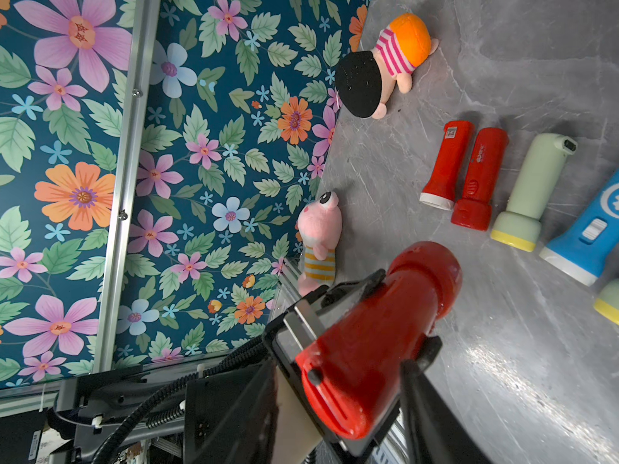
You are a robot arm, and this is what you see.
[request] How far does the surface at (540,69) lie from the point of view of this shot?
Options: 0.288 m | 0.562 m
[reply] 0.288 m
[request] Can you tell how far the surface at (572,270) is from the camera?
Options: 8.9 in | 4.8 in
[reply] 8.9 in
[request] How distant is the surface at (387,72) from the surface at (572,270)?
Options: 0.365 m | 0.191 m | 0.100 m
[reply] 0.365 m
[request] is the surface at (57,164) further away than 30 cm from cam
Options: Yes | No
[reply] Yes
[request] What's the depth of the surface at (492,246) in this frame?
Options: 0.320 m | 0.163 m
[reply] 0.320 m
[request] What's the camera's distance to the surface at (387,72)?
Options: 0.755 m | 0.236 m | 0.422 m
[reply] 0.422 m
